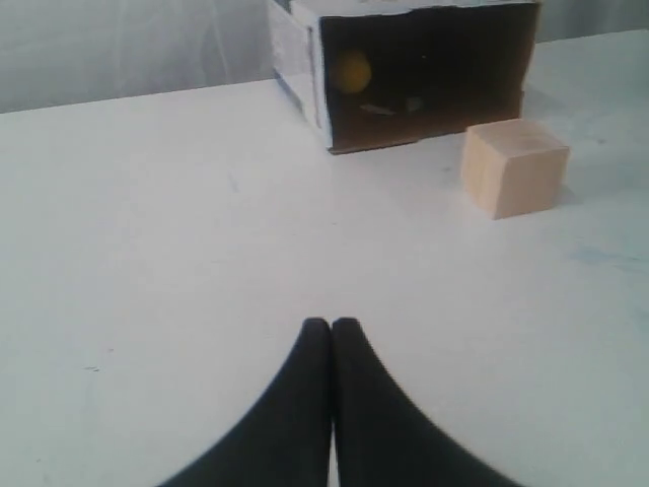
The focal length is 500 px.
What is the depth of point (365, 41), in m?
0.478
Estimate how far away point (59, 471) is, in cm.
25.3
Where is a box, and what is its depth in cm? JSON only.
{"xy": [426, 72], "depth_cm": 52.7}
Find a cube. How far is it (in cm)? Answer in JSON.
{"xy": [513, 165], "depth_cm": 39.7}
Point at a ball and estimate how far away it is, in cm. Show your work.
Pixel: (353, 72)
Opposite edges: (352, 51), (352, 93)
Span in the image = 93 - 51 = 42 px
Actual span: about 4.2 cm
Distance = focal length * actual span / span in the image = 500 * 4.2 / 42 = 50.0 cm
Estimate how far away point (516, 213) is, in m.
0.427
